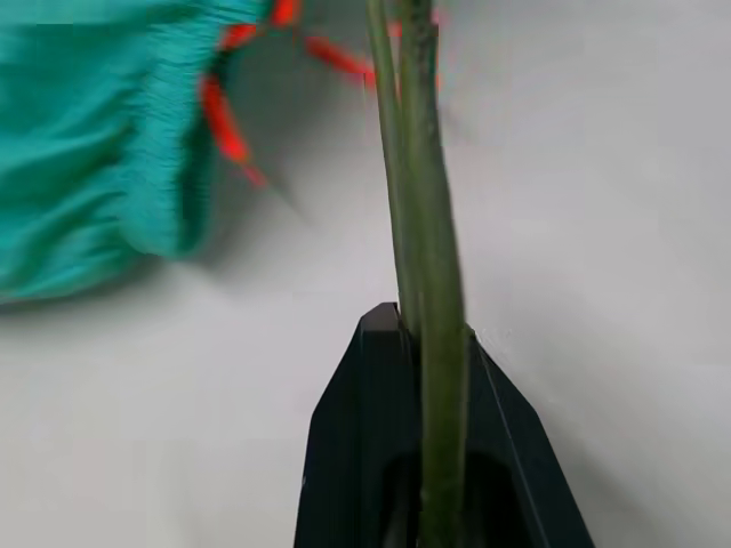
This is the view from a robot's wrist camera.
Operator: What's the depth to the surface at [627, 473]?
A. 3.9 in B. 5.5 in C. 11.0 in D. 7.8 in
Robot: B. 5.5 in
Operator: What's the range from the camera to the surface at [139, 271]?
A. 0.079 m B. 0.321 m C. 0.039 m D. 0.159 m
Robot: D. 0.159 m
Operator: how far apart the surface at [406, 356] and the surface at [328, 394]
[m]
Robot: 0.014 m
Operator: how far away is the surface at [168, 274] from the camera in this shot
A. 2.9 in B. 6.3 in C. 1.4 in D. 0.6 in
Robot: B. 6.3 in
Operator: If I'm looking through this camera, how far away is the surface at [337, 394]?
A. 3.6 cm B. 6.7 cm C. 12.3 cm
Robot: B. 6.7 cm
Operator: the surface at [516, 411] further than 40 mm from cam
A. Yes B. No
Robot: A. Yes
